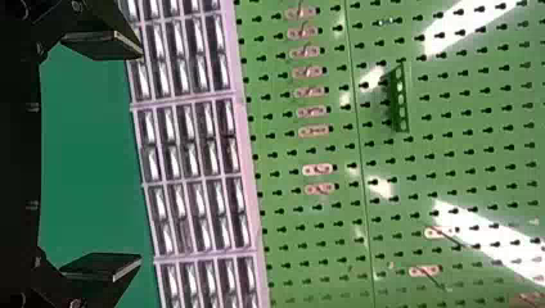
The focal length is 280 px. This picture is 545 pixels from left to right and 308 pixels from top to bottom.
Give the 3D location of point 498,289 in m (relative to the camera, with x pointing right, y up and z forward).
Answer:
(0.583, -0.346, 0.714)

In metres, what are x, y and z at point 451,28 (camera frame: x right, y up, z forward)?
(0.439, 0.316, 0.677)

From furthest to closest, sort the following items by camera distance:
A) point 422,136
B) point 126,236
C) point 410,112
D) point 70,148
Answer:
1. point 422,136
2. point 410,112
3. point 126,236
4. point 70,148

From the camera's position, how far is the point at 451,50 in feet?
2.233

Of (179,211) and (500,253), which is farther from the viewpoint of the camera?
(500,253)

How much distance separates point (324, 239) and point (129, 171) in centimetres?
49.4

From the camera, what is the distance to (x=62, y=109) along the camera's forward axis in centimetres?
39.9

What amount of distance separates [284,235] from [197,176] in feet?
0.972

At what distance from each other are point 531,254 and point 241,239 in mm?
742

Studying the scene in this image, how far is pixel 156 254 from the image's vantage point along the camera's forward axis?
1.953ft

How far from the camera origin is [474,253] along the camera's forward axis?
0.712 metres

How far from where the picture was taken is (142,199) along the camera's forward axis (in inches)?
22.73

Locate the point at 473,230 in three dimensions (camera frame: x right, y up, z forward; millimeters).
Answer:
(516, -191, 709)

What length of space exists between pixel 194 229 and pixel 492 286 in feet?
2.530

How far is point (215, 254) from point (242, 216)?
0.102 meters

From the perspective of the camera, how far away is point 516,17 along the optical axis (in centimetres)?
66.8

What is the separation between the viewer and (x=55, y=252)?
0.360 metres

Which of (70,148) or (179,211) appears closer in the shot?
(70,148)

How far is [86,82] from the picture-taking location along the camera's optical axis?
45.6cm

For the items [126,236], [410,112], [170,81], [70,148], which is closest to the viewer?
[70,148]

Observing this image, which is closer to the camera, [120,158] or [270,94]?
[120,158]

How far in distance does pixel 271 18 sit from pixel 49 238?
63.7 cm

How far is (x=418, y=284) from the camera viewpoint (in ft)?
2.374
